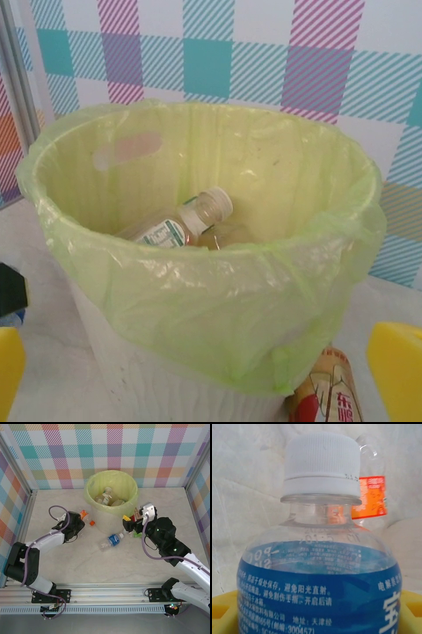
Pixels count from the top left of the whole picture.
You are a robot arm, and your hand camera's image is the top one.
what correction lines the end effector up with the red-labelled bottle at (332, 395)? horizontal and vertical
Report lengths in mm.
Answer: 144 millimeters to the right, 250 millimeters down
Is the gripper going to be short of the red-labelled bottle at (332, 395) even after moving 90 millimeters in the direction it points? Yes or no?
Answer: yes
